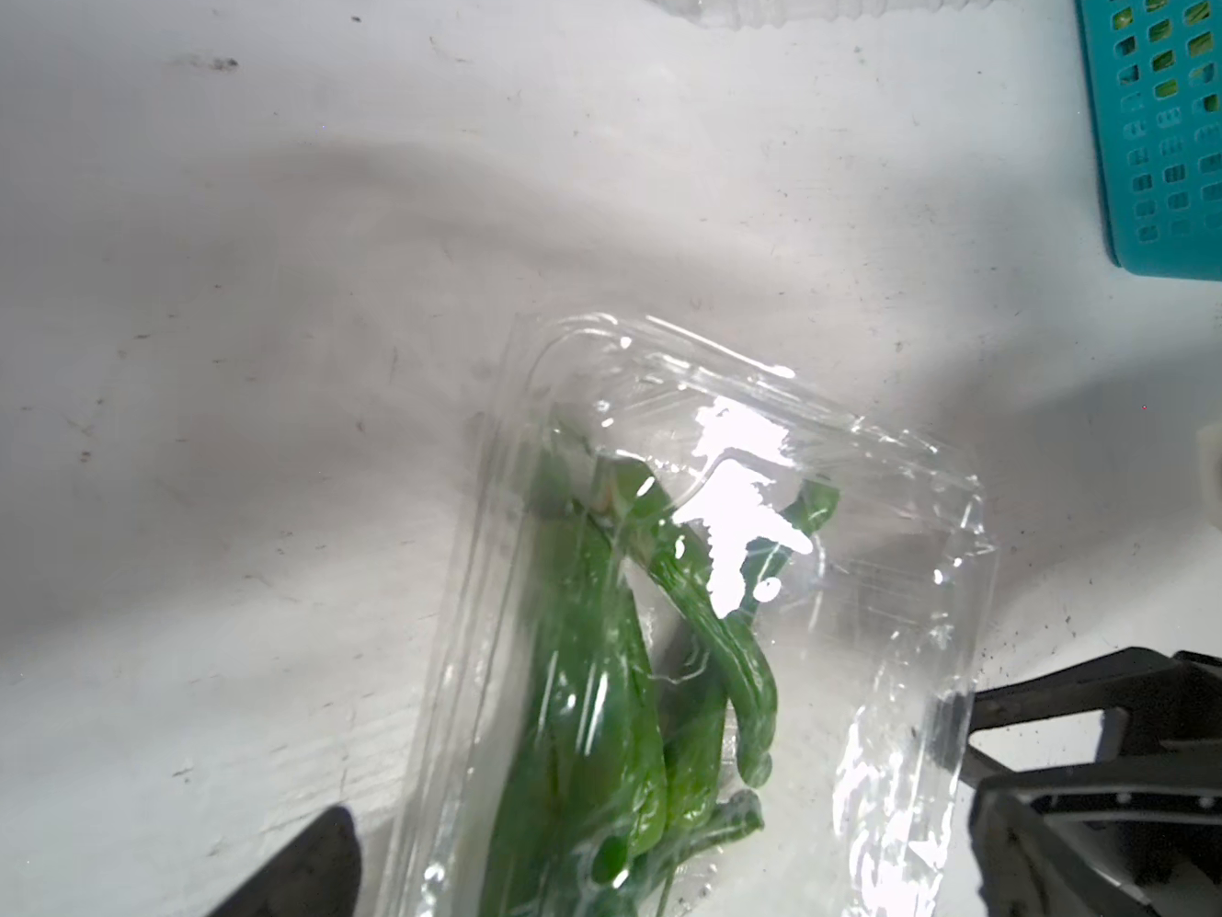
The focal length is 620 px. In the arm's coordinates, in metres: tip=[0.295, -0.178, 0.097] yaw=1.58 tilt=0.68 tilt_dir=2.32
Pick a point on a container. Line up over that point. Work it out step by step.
Container: pixel (535, 691)
Where the gripper would land: (514, 688)
Offset right in the picture ≈ 0.004 m
Offset up in the picture ≈ 0.000 m
Picture right, in the arm's axes = (cos(yaw), sin(yaw)) = (cos(1.58), sin(1.58)) = (-0.009, 1.000)
Picture up, in the arm's axes = (-sin(yaw), cos(yaw)) = (-1.000, -0.009)
Move = offset right × picture right + offset up × picture up = 0.004 × (-0.009, 1.000) + 0.000 × (-1.000, -0.009) = (0.000, 0.004) m
Target = tip + move = (0.295, -0.178) + (0.000, 0.004) = (0.295, -0.174) m
Distance to move = √(0.000² + 0.004²) = 0.004 m
Already lined up (within 0.02 m)? 0.004 < 0.02, so yes
